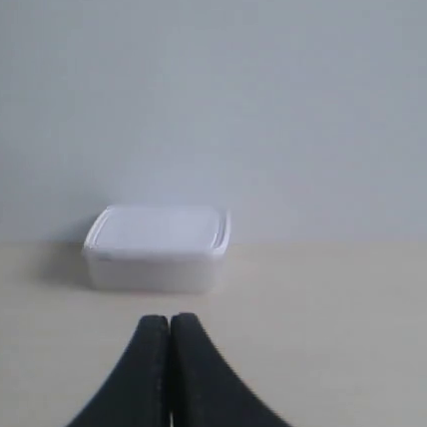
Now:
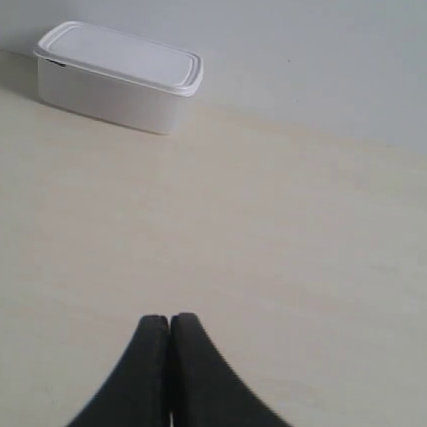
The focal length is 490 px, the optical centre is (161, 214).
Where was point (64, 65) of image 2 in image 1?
[110, 259]
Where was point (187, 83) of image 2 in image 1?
[216, 245]
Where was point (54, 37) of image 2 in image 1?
[97, 229]
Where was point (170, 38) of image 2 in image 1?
[193, 203]
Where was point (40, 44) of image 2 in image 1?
[87, 241]
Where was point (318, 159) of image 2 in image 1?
[358, 279]
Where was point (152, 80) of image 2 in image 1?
[185, 251]
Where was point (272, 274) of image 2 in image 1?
[340, 425]
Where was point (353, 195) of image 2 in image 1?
[402, 311]
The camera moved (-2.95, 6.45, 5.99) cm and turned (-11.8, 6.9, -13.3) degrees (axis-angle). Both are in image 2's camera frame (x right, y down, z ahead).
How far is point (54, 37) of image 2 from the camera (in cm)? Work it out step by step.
Match in image 1: (97, 229)
Lens distortion: small
With the camera's turn undone = (97, 229) rotated by (11.8, -6.9, 13.3) degrees = (44, 104)
Parallax in y = 104 - 37 = 67 px
Pixels from centre = 104 - 214 = -110 px
Depth = (focal length * move down - pixels from centre * move ahead) / parallax = (490 * 6.45 - (-110) * 5.99) / 67 = (3160.5 - (-658.9)) / 67 = 3819.4 / 67 = 57.0 cm
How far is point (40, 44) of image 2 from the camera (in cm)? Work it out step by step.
Match in image 1: (87, 241)
Lens distortion: small
With the camera's turn undone = (87, 241) rotated by (11.8, -6.9, 13.3) degrees = (32, 114)
Parallax in y = 114 - 44 = 70 px
Pixels from centre = 114 - 214 = -100 px
Depth = (focal length * move down - pixels from centre * move ahead) / parallax = (490 * 6.45 - (-100) * 5.99) / 70 = (3160.5 - (-599)) / 70 = 3759.5 / 70 = 53.7 cm
